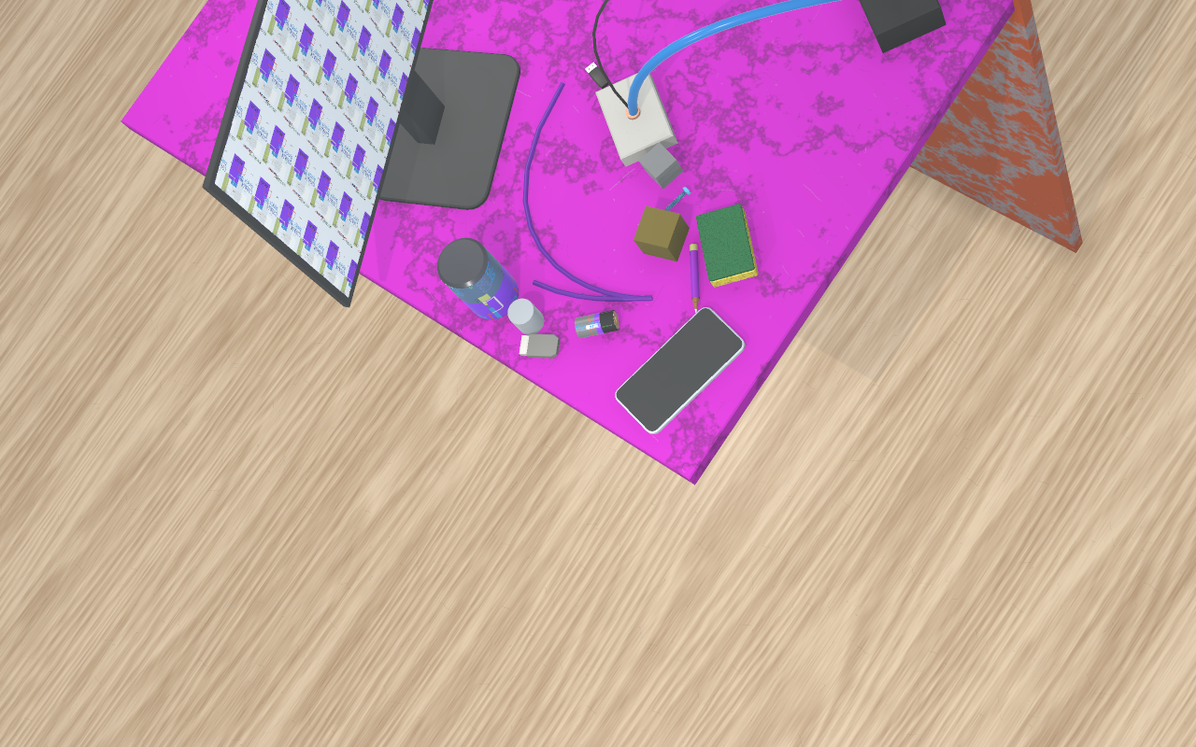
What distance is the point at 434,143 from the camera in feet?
8.824

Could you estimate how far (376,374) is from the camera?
3588mm

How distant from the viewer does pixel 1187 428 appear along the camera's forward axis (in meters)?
3.143

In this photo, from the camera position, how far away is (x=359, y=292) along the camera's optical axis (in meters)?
3.650

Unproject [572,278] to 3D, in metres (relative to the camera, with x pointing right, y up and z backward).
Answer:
(-0.032, 0.119, -2.573)

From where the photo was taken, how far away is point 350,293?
2.502 metres

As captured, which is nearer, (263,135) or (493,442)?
(263,135)

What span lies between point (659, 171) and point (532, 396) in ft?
3.268

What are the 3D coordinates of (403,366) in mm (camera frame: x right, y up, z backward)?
(-340, 12, -3577)

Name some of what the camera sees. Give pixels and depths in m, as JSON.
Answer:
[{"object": "cube", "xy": [662, 233], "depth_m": 2.510}, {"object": "cylinder", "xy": [525, 317], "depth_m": 2.536}]

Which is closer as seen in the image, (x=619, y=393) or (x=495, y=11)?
(x=619, y=393)

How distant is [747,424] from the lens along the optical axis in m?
3.356

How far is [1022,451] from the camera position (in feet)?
10.520

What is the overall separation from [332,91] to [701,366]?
548 millimetres

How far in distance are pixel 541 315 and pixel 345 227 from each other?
0.274 m

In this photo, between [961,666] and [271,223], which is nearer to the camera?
[271,223]

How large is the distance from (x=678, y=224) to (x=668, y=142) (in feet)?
0.420

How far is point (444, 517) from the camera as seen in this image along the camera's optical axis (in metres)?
3.463
